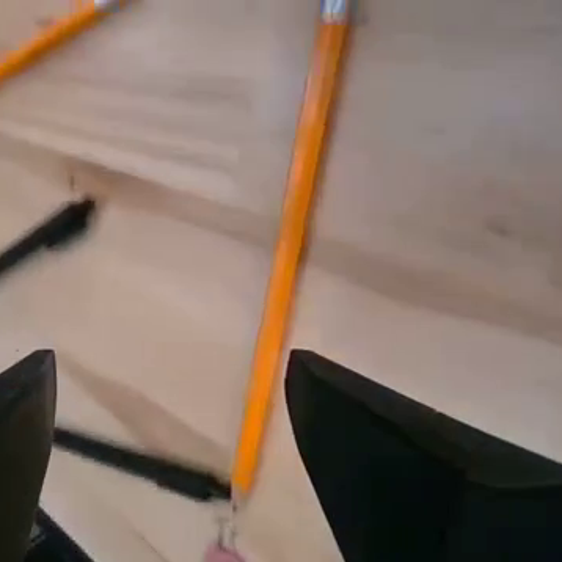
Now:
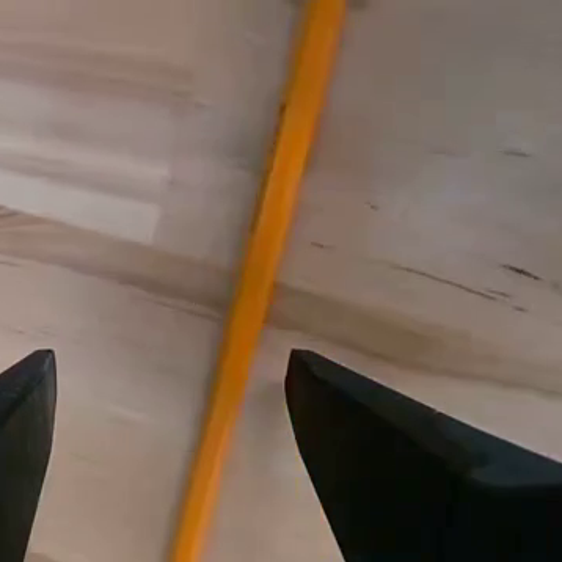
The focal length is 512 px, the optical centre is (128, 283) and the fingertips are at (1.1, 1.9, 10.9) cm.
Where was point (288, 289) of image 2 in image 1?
[314, 237]
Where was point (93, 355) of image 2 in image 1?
[198, 279]
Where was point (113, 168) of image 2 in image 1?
[209, 152]
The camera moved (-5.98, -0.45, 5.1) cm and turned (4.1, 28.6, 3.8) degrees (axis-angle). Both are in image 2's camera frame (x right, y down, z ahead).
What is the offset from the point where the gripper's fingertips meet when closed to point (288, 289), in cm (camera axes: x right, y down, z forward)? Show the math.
Same point in image 1: (314, 237)
Lens distortion: small
Corrected for the turn = (314, 237) rotated by (-4.1, -28.6, -3.8) degrees = (48, 273)
Parallax in x = 48 - 288 = -240 px
Pixels from centre = 48 - 128 = -80 px
Depth = (focal length * move right - pixels from centre * move ahead) / parallax = (512 * (-5.98) - (-80) * 5.1) / (-240) = (-3061.76 - (-408)) / (-240) = -2653.76 / (-240) = 11.1 cm
Right of the camera = (x - centre x) * depth / focal length = (288 - 128) * 11.1 / 512 = 3.5 cm
Down from the camera = (y - centre y) * depth / focal length = (289 - 283) * 11.1 / 512 = 0.1 cm
Offset = (right, down, depth) - fingertips = (3.5, 0.1, 11.1) - (1.1, 1.9, 10.9) = (2.4, -1.8, 0.2) cm
Between the fingers? maybe
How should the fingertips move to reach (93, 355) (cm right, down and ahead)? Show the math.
Same point in image 1: (198, 279)
Lens distortion: small
Corrected for the turn = (198, 279) rotated by (-4.1, -28.6, -3.8) degrees = (-66, 321)
Parallax in x = -66 - 93 = -159 px
Pixels from centre = -66 - 128 = -194 px
Depth = (focal length * move right - pixels from centre * move ahead) / parallax = (512 * (-5.98) - (-194) * 5.1) / (-159) = (-3061.76 - (-989.4)) / (-159) = -2072.36 / (-159) = 13.0 cm
Right of the camera = (x - centre x) * depth / focal length = (93 - 128) * 13.0 / 512 = -0.9 cm
Down from the camera = (y - centre y) * depth / focal length = (355 - 283) * 13.0 / 512 = 1.8 cm
Offset = (right, down, depth) - fingertips = (-0.9, 1.8, 13.0) - (1.1, 1.9, 10.9) = (-2.0, -0.1, 2.1) cm
Between the fingers? no
